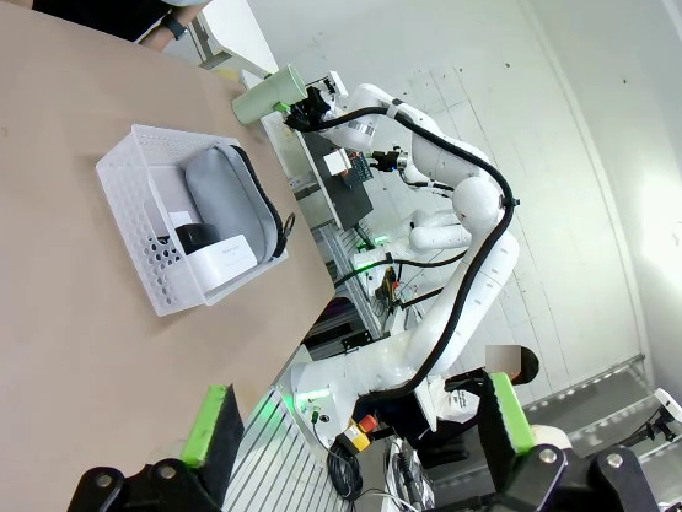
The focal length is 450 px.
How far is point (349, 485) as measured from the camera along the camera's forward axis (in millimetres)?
1025

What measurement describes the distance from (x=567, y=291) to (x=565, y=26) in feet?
6.73

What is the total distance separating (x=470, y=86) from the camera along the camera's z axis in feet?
10.39

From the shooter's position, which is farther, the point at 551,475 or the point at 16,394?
the point at 16,394

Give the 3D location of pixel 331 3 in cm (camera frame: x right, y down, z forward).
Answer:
(-6.0, -187.6, 294.1)

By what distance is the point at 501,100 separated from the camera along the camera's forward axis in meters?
3.14

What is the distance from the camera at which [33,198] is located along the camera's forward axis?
1.151 ft

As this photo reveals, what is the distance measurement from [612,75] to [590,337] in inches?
82.06

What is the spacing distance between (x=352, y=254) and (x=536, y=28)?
239.8cm

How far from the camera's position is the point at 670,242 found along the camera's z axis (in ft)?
8.04

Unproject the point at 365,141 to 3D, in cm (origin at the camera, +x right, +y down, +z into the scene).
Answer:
(6.7, -30.4, 116.2)

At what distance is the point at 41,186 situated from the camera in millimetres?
365

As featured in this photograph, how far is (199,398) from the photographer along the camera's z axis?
1.593 feet

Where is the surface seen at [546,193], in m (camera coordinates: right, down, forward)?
(1.594, -0.482, 3.190)

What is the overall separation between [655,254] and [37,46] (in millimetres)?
3499

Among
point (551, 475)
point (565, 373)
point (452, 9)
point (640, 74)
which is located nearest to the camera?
point (551, 475)

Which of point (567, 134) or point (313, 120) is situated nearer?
point (313, 120)

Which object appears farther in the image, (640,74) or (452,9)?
(452,9)

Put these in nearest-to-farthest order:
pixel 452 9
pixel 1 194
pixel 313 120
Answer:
pixel 1 194
pixel 313 120
pixel 452 9

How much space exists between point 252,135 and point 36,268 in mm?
745

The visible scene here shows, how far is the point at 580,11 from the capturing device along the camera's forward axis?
2389 mm

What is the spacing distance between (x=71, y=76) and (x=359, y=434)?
1.00m

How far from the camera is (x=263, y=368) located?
2.147 ft
